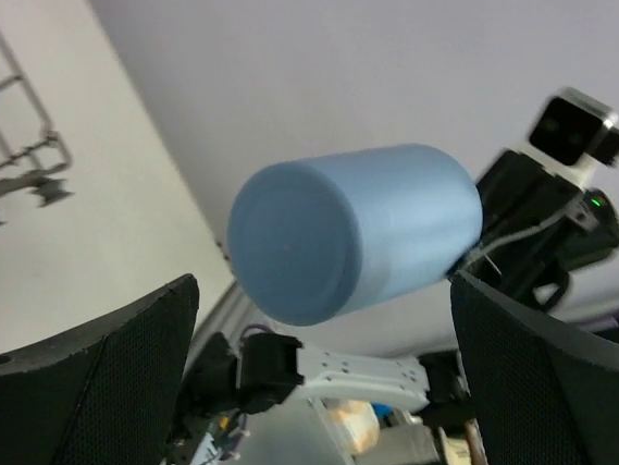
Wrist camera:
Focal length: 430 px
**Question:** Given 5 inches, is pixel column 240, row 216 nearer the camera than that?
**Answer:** no

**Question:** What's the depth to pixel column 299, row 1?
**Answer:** 26.3 inches

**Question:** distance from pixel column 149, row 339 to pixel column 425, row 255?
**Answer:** 5.1 inches

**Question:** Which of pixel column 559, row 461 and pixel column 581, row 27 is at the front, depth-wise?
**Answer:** pixel column 559, row 461

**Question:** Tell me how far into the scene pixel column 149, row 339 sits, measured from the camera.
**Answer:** 4.3 inches

